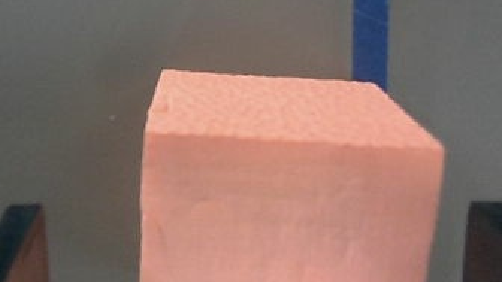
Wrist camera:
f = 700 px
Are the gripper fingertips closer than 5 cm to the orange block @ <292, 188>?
yes

